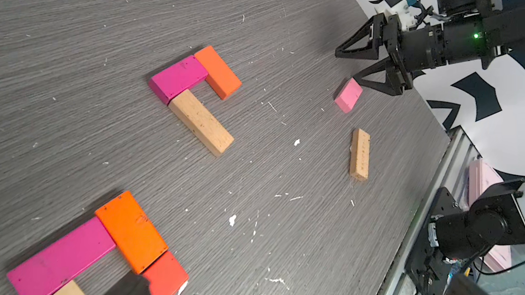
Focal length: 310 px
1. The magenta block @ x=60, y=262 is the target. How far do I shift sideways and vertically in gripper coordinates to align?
Left by 17 centimetres; down by 10 centimetres.
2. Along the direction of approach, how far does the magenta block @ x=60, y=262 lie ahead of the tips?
10 centimetres.
